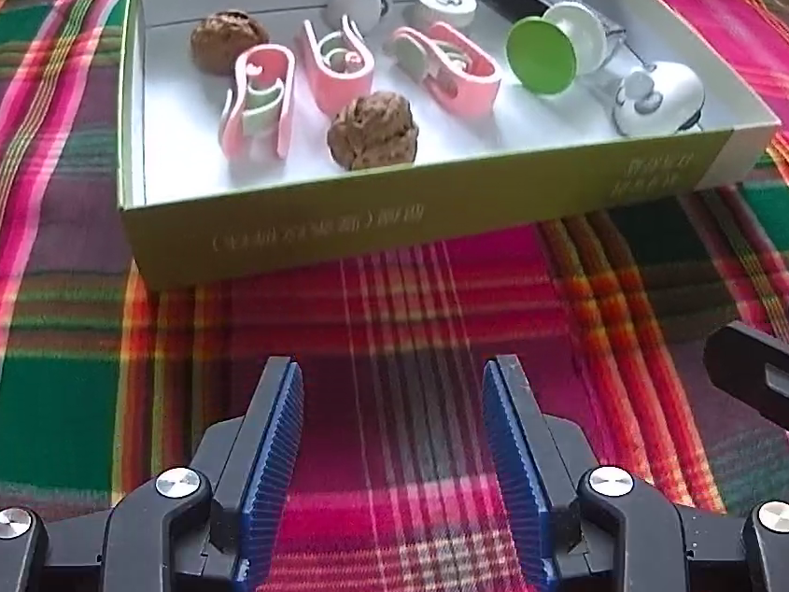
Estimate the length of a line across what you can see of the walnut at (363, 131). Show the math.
True span ≈ 2.7 cm
Edges: (327, 136), (416, 124)
Span in pixels = √((416 - 327)² + (136 - 124)²) = 90 px
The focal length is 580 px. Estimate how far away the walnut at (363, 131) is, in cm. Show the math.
Depth = focal length × true span / span in pixels = 580 × 2.7 / 90 = 17.4 cm
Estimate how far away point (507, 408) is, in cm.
9.9
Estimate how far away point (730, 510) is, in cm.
12.7
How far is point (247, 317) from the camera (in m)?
0.152
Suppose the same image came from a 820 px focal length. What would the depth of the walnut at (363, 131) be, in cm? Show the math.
Depth = focal length × true span / span in pixels = 820 × 2.7 / 90 = 24.6 cm
